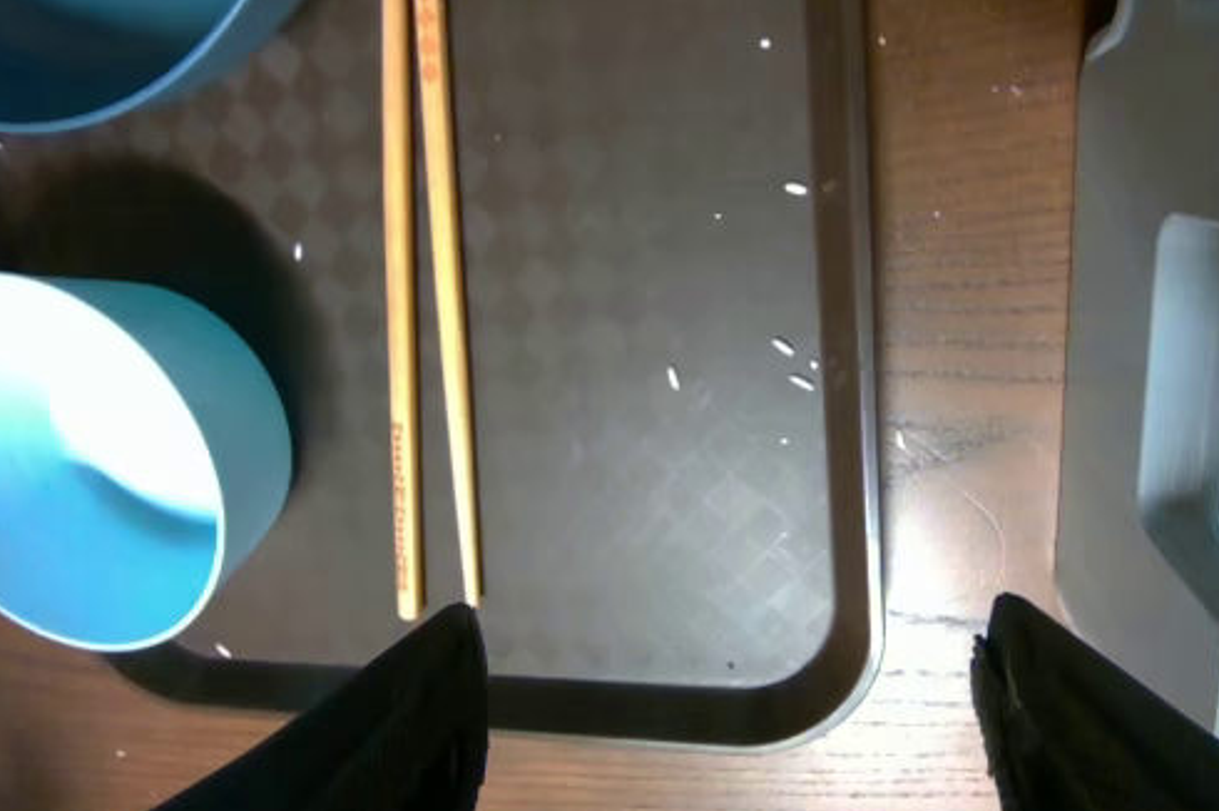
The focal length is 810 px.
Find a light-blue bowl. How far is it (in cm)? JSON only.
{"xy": [110, 434], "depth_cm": 28.4}
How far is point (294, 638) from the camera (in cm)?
29.7
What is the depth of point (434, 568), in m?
0.273
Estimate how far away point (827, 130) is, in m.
0.211
